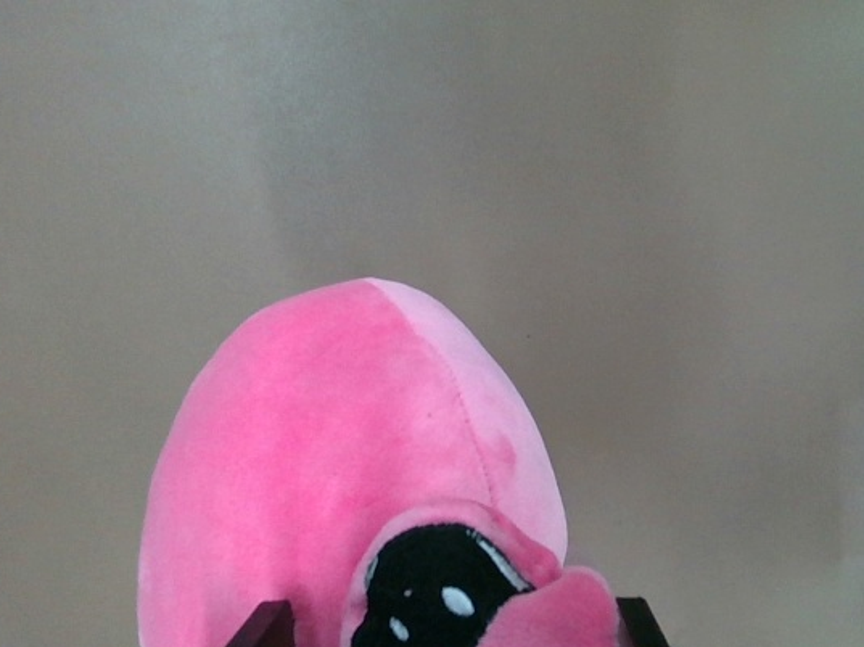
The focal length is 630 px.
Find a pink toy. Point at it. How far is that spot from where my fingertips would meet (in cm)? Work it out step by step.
Where the fingertips would meet: pixel (453, 615), depth ≈ 16.4 cm
Pink toy: pixel (353, 470), depth ≈ 14.4 cm
Ahead = object depth − fingertip depth = 14.4 − 16.4 = -2.0 cm
Right of the fingertips ≈ -2.2 cm
Down from the fingertips ≈ -4.1 cm
Straight-line distance = √(ahead² + right² + down²) = √((-2.0)² + (-2.2)² + (-4.1)²) = 5.1 cm
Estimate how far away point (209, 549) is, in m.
0.155
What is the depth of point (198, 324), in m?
0.472
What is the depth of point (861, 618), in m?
0.638
